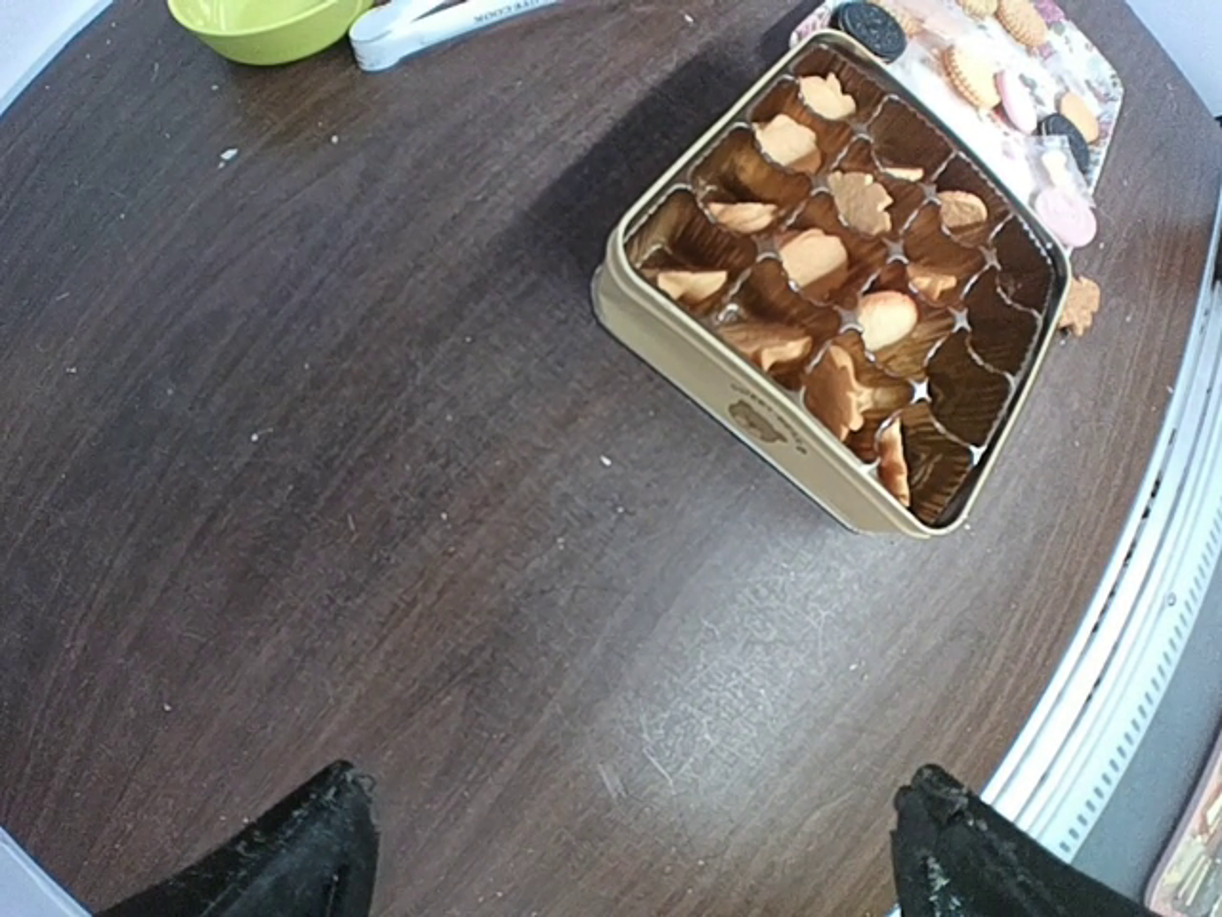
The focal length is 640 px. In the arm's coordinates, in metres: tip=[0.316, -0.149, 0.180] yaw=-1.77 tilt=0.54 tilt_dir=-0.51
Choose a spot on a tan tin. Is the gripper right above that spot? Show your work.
Tan tin: at (957, 377)
Where the gripper would land: (561, 640)
Offset right in the picture ≈ 0.176 m
Offset up in the picture ≈ 0.114 m
Picture right, in the arm's axes = (cos(yaw), sin(yaw)) = (cos(-1.77), sin(-1.77)) = (-0.198, -0.980)
Picture up, in the arm's axes = (-sin(yaw), cos(yaw)) = (0.980, -0.198)
Move = offset right × picture right + offset up × picture up = 0.176 × (-0.198, -0.980) + 0.114 × (0.980, -0.198) = (0.077, -0.195) m
Goal = tip + move = (0.316, -0.149) + (0.077, -0.195) = (0.393, -0.344) m
Length of the move = √(0.077² + (-0.195)²) = 0.210 m
Lined up (within 0.02 m)? 0.210 ≥ 0.02, so no
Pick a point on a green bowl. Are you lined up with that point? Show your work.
Green bowl: at (264, 33)
Where the gripper would land: (561, 640)
Offset right in the picture ≈ -0.142 m
Offset up in the picture ≈ 0.253 m
Picture right, in the arm's axes = (cos(yaw), sin(yaw)) = (cos(-1.77), sin(-1.77)) = (-0.198, -0.980)
Picture up, in the arm's axes = (-sin(yaw), cos(yaw)) = (0.980, -0.198)
Move = offset right × picture right + offset up × picture up = -0.142 × (-0.198, -0.980) + 0.253 × (0.980, -0.198) = (0.276, 0.089) m
Goal = tip + move = (0.316, -0.149) + (0.276, 0.089) = (0.592, -0.060) m
Length of the move = √(0.276² + 0.089²) = 0.290 m
Lined up (within 0.02 m)? 0.290 ≥ 0.02, so no
